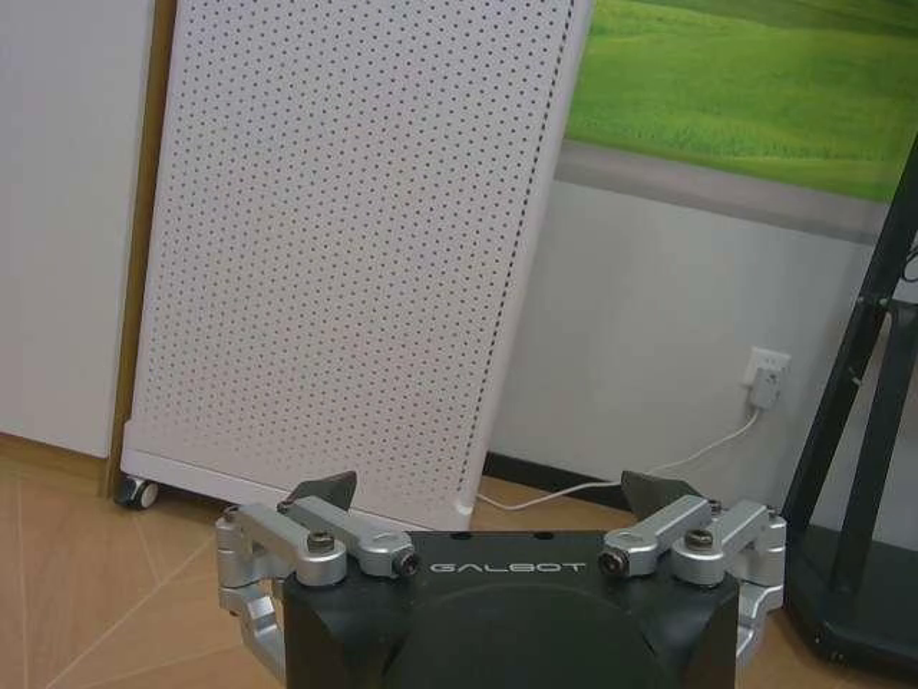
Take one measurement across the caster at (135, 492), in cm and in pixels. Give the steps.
Real span ≈ 5.5 cm
Edge pixels: (120, 487), (155, 499)
Apparent span = √((155 - 120)² + (499 - 487)²) = 37 px
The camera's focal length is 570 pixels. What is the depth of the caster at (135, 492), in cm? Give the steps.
Depth = focal length × real span / apparent span = 570 × 5.5 / 37 = 84.7 cm
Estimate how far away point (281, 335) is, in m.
0.81
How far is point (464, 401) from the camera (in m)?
0.80
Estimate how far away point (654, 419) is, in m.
1.27
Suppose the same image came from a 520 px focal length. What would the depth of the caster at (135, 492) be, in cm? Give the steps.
Depth = focal length × real span / apparent span = 520 × 5.5 / 37 = 77.3 cm
